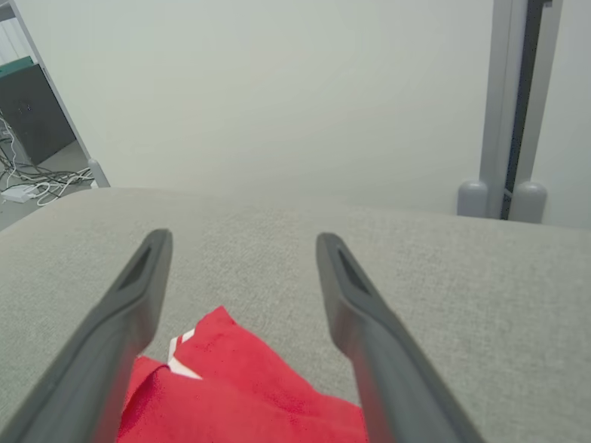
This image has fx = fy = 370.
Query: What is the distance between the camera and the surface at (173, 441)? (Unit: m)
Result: About 0.160 m.
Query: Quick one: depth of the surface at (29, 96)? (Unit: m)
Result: About 1.903 m.
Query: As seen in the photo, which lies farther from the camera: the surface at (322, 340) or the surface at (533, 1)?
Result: The surface at (533, 1).
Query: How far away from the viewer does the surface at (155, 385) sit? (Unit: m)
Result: About 0.181 m.
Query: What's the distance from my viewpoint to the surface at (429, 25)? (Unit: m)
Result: About 0.499 m.
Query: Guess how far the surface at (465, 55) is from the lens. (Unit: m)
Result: About 0.504 m.
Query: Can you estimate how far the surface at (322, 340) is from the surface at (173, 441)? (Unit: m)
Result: About 0.106 m.
